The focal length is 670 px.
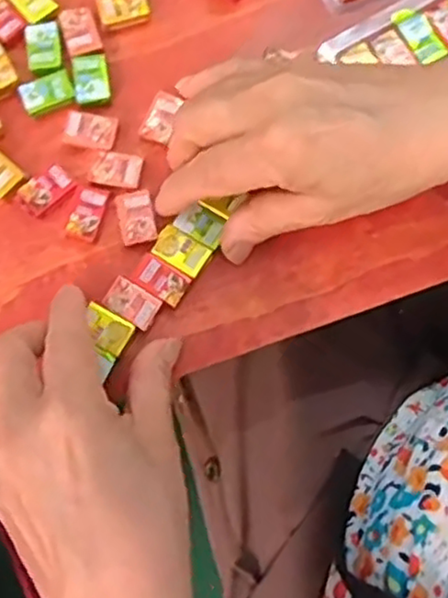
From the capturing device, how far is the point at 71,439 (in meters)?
0.235

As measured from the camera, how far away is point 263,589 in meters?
0.367

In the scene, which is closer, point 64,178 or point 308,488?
point 64,178

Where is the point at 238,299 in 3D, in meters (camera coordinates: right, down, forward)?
(0.007, 0.000, 0.324)

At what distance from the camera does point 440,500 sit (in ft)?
1.071

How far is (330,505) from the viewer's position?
366 mm

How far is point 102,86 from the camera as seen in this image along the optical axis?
1.073ft

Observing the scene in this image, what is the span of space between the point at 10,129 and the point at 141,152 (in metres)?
0.067

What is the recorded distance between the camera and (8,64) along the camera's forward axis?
1.077 ft

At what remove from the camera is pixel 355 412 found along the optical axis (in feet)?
1.254

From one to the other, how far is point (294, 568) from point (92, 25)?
0.304m

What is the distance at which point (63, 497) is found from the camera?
9.18 inches

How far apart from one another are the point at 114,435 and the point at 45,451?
0.083 ft

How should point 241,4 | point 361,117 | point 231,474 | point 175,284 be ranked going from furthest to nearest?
point 231,474, point 241,4, point 175,284, point 361,117

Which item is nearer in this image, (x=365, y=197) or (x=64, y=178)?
(x=365, y=197)

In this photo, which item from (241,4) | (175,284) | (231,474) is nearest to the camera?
(175,284)

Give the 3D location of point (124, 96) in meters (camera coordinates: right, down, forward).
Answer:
(-0.051, -0.104, 0.334)

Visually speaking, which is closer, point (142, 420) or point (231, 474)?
point (142, 420)

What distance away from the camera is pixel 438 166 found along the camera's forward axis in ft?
0.869

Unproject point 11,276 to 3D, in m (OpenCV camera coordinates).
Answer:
(-0.103, -0.011, 0.320)

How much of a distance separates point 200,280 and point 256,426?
106 millimetres

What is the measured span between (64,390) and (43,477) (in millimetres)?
30

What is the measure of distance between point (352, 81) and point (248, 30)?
105mm
